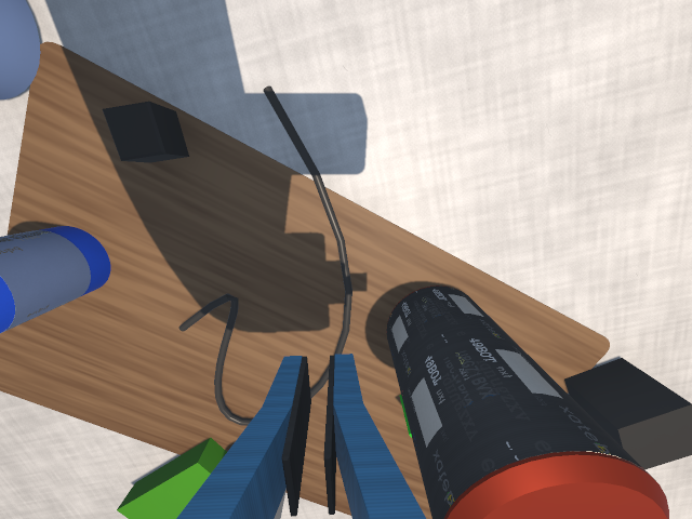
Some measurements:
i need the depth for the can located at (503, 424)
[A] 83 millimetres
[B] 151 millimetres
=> [A]
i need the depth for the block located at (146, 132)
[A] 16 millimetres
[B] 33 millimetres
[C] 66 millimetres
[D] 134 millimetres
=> [D]
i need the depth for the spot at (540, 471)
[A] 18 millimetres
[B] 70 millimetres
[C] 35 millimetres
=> [B]
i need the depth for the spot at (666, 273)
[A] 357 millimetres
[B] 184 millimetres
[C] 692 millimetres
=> [B]
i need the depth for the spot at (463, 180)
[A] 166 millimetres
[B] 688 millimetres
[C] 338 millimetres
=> [A]
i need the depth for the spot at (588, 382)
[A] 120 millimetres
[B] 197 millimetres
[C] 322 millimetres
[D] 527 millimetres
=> [B]
